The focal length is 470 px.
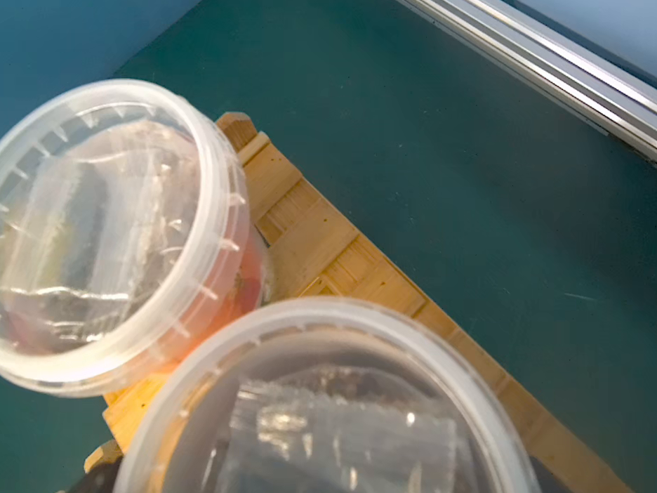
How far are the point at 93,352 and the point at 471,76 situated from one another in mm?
497

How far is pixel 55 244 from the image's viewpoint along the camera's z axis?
0.338ft

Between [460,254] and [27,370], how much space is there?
15.44 inches

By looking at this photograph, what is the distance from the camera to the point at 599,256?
0.419m

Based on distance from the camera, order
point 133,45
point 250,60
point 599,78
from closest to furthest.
1. point 599,78
2. point 250,60
3. point 133,45

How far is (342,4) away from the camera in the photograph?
577mm

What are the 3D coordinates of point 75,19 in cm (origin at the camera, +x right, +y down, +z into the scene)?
(-31.9, -26.7, 56.6)

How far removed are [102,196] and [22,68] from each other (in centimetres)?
60.2

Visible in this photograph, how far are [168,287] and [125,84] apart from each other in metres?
0.049

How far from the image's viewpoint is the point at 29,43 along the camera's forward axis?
552 millimetres

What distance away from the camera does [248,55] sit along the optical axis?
57.6 cm

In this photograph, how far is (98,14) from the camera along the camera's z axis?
1.902ft

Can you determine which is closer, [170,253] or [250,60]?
[170,253]

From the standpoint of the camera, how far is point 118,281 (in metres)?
0.097

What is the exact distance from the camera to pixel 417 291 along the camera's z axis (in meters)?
0.152

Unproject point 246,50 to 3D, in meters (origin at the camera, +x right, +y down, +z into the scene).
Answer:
(-0.104, -0.232, 0.581)

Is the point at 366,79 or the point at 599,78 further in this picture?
the point at 366,79

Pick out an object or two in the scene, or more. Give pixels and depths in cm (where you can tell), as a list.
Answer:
- red-labelled tub (91,237): 10.3 cm
- seed container (324,483)
- shelf (324,250): 16.2 cm
